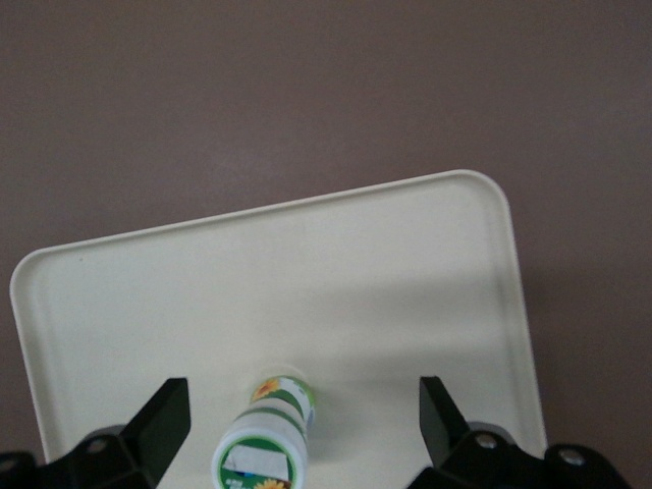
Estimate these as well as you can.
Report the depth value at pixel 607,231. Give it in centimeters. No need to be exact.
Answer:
29cm.
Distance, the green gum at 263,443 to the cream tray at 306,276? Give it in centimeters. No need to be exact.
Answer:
12cm.
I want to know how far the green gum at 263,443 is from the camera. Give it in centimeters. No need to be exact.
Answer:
22cm.
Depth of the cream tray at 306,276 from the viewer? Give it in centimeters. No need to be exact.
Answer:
30cm.
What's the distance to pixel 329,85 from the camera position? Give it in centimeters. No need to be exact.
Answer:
29cm.
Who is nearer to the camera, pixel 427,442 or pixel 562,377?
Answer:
Pixel 427,442.
